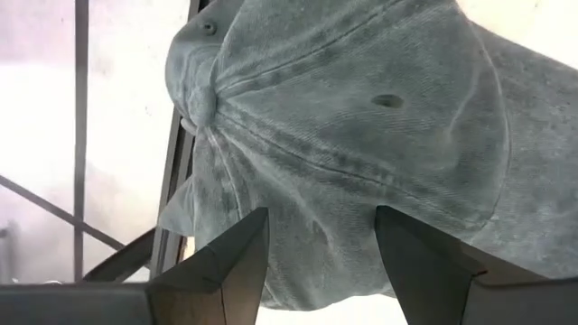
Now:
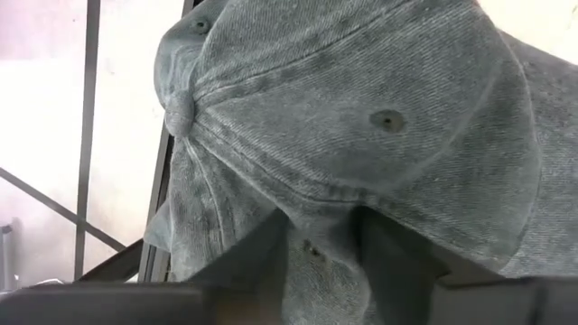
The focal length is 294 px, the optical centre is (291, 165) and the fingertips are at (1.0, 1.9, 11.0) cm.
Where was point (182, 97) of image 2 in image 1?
[205, 90]
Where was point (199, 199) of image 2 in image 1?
[219, 182]
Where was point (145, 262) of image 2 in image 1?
[158, 249]
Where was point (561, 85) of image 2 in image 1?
[527, 72]
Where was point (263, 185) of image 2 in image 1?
[277, 161]
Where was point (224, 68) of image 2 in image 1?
[242, 64]
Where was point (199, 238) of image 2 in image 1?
[220, 218]
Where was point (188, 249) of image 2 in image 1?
[211, 228]
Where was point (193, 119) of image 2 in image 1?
[215, 110]
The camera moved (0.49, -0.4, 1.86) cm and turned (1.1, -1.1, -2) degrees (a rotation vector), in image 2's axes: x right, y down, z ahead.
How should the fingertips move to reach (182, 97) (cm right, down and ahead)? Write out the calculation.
In image 1: (205, 90)
Lens distortion: small
Without the rotation = (205, 90) rotated by (-1.1, 1.1, 2) degrees = (214, 94)
Shift in x = 214 - 182 = 32 px
Pixels from centre = 214 - 291 = -77 px
Depth = (focal length * move right - pixels from centre * move ahead) / shift = (294 * 0.49 - (-77) * 1.86) / 32 = (144.06 - (-143.22)) / 32 = 287.28 / 32 = 9.0 cm
Right of the camera = (x - centre x) * depth / focal length = (182 - 291) * 9.0 / 294 = -3.3 cm
Down from the camera = (y - centre y) * depth / focal length = (97 - 165) * 9.0 / 294 = -2.1 cm
Offset = (right, down, depth) - fingertips = (-3.3, -2.1, 9.0) - (1.0, 1.9, 11.0) = (-4.3, -4.0, -2.0) cm
Between the fingers? no
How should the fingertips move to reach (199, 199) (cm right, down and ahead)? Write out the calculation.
In image 1: (219, 182)
Lens distortion: small
Without the rotation = (219, 182) rotated by (-1.1, 1.1, 2) degrees = (224, 185)
Shift in x = 224 - 199 = 25 px
Pixels from centre = 224 - 291 = -67 px
Depth = (focal length * move right - pixels from centre * move ahead) / shift = (294 * 0.49 - (-67) * 1.86) / 25 = (144.06 - (-124.62)) / 25 = 268.68 / 25 = 10.7 cm
Right of the camera = (x - centre x) * depth / focal length = (199 - 291) * 10.7 / 294 = -3.3 cm
Down from the camera = (y - centre y) * depth / focal length = (199 - 165) * 10.7 / 294 = 1.2 cm
Offset = (right, down, depth) - fingertips = (-3.3, 1.2, 10.7) - (1.0, 1.9, 11.0) = (-4.3, -0.7, -0.3) cm
Between the fingers? maybe
